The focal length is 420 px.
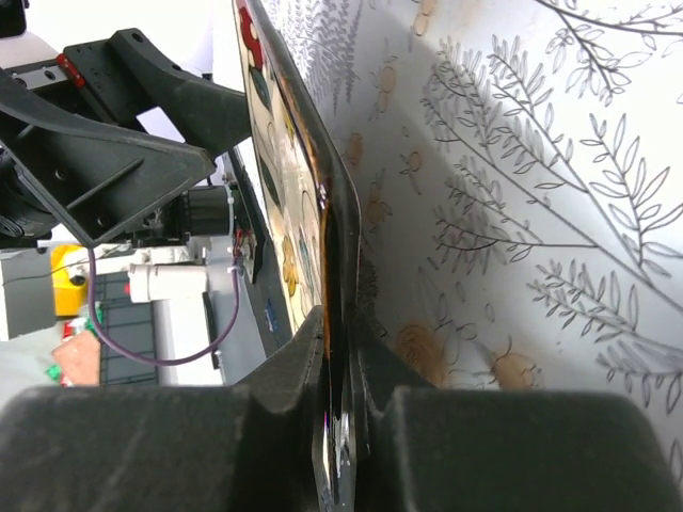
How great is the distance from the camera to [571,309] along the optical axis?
0.366 ft

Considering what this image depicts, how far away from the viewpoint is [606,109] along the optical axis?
9.8 centimetres

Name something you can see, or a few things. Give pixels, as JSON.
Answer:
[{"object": "plate", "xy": [304, 192]}]

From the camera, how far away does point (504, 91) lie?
0.126 meters

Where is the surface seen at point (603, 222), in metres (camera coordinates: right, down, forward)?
(0.064, -0.009, 0.101)

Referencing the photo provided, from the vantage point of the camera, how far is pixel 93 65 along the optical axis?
0.260 m

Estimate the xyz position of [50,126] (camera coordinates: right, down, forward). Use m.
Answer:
(-0.137, -0.063, 0.195)

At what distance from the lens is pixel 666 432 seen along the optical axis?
0.303 feet

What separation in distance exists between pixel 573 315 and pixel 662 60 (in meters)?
0.062

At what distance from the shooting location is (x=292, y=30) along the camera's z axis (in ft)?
0.965

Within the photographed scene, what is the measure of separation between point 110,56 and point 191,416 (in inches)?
12.21

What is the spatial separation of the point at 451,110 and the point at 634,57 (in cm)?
6.3

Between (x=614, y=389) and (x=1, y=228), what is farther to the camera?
(x=1, y=228)

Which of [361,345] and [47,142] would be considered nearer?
[361,345]

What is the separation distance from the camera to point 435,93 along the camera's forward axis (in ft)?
0.513

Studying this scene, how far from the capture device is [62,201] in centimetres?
21.2

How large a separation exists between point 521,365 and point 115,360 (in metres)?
2.739

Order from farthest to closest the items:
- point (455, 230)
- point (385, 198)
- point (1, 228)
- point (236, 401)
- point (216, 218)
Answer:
point (216, 218), point (1, 228), point (385, 198), point (455, 230), point (236, 401)
